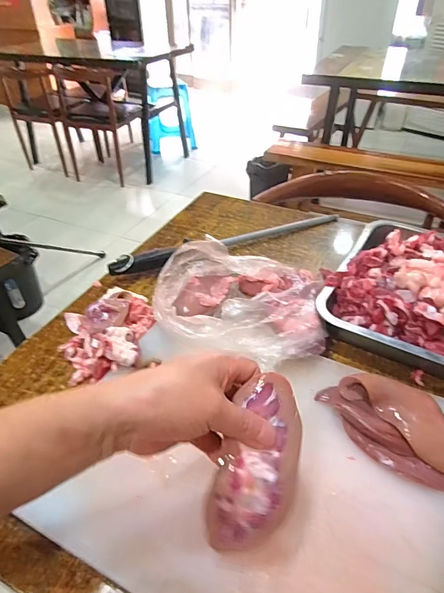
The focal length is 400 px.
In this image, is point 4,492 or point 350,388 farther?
point 350,388

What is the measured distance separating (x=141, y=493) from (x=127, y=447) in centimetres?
11.1

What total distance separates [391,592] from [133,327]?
36.5 cm

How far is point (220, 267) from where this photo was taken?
570 mm

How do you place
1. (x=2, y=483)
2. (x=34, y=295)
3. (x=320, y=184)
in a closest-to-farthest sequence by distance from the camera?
(x=2, y=483) < (x=320, y=184) < (x=34, y=295)

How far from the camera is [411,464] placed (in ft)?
1.204

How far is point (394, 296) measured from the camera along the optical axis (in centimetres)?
47.6

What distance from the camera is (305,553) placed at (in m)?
0.317

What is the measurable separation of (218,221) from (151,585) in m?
0.587

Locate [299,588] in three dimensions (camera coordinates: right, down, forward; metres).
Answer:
(0.057, 0.216, 0.298)

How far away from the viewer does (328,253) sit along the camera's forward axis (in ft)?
2.206

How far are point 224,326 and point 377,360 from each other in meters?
0.204

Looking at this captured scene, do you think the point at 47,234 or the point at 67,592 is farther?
the point at 47,234

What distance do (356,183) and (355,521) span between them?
2.413 feet

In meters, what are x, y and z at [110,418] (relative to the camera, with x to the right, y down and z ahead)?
(-0.070, 0.077, 0.254)

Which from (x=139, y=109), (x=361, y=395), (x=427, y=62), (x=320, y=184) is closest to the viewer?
(x=361, y=395)

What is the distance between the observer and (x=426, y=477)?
36.1 centimetres

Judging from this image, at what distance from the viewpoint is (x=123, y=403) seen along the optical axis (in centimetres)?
25.6

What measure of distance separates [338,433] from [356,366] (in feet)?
0.355

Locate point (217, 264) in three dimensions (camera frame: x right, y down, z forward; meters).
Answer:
(-0.006, -0.045, 0.565)

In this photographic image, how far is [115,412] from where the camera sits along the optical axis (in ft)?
0.836

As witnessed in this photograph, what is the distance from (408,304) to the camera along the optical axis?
0.475 meters

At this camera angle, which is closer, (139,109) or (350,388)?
(350,388)
